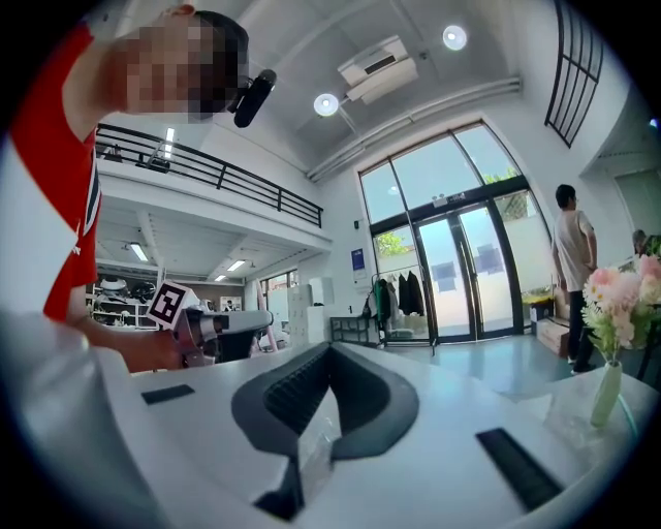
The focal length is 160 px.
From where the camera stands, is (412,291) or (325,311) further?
(325,311)

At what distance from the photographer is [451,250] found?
251.8cm

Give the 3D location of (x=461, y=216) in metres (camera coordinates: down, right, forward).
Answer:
(-0.925, 2.465, 2.438)

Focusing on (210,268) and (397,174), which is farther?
(210,268)

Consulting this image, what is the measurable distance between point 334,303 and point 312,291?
1.992 feet

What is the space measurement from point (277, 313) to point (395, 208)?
4944 mm

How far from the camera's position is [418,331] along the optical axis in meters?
2.746

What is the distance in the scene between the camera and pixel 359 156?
12.168ft

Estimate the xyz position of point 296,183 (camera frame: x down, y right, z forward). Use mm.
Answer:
(-2213, -999, 3911)

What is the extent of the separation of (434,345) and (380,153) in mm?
4388

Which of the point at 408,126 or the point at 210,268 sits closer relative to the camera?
the point at 408,126

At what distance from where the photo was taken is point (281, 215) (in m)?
2.953

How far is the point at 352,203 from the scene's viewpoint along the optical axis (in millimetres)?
3675

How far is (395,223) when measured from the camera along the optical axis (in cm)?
320.7

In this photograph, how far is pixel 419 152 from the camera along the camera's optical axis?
3046 mm

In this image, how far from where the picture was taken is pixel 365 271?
127.41 inches

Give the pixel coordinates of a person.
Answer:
(572, 269)

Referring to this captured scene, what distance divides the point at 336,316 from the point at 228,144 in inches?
183.74
